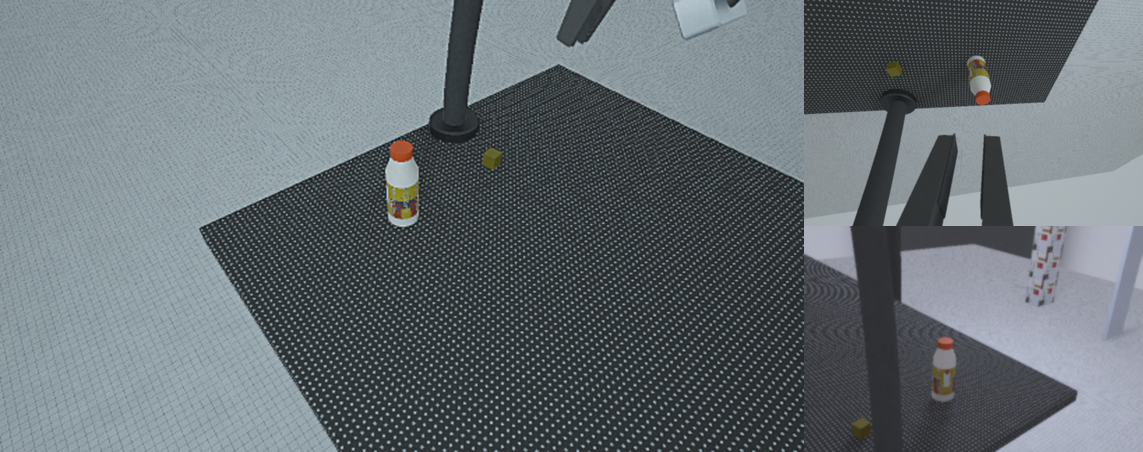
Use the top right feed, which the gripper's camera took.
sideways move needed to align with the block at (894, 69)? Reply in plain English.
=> It's 20.8 centimetres left.
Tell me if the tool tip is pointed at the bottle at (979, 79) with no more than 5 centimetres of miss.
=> no
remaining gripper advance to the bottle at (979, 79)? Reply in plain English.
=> Roughly 26.5 centimetres ahead of the tips.
